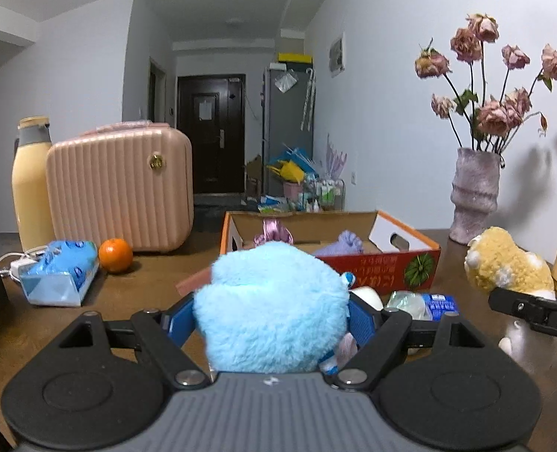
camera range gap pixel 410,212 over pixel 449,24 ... 0.52 meters
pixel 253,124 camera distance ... 4.63 meters
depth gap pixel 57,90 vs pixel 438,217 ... 0.94 meters
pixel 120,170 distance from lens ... 0.44 meters
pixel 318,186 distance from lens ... 2.08 meters
